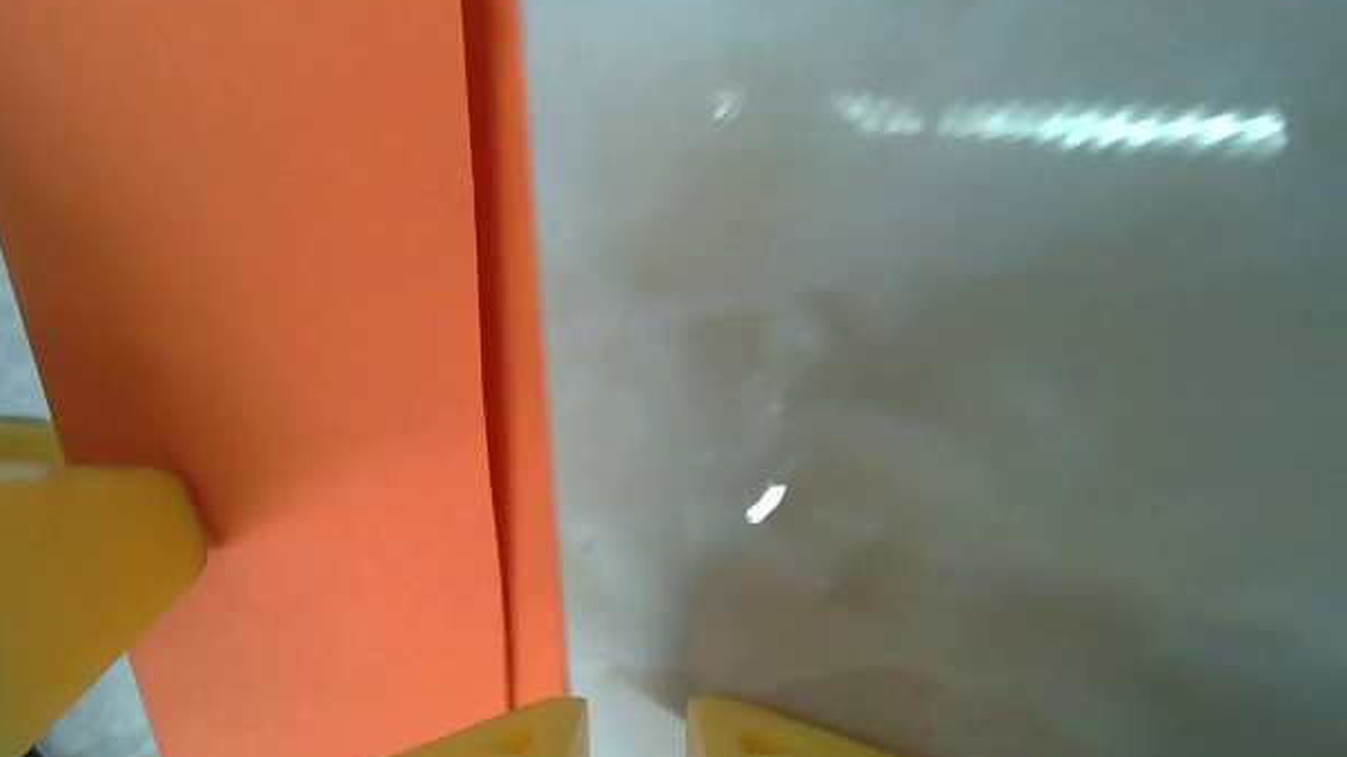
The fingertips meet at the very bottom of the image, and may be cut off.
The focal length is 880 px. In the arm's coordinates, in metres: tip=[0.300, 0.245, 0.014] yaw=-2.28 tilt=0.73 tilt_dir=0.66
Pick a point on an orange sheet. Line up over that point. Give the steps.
Orange sheet: pixel (212, 74)
Going straight down, the gripper lands at: (677, 711)
Offset right in the picture ≈ -0.058 m
Offset up in the picture ≈ 0.068 m
Picture right, in the arm's axes = (cos(yaw), sin(yaw)) = (cos(-2.28), sin(-2.28)) = (-0.651, -0.759)
Picture up, in the arm's axes = (-sin(yaw), cos(yaw)) = (0.759, -0.651)
Move = offset right * picture right + offset up * picture up = -0.058 * (-0.651, -0.759) + 0.068 * (0.759, -0.651) = (0.089, 0.000) m
Target = tip + move = (0.300, 0.245) + (0.089, 0.000) = (0.389, 0.245) m
Length of the move = sqrt(0.089^2 + 0.000^2) = 0.089 m
Lined up already (within 0.02 m)? 0.089 >= 0.02, so no
